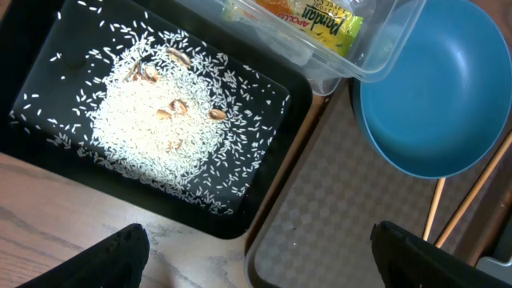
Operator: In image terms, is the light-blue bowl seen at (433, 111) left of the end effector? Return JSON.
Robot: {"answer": false}
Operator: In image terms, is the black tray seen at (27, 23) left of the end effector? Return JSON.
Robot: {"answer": true}
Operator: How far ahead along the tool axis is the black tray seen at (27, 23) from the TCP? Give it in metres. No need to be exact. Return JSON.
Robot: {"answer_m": 0.19}
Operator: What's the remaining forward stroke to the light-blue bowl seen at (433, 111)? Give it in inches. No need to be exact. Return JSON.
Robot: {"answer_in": 10}
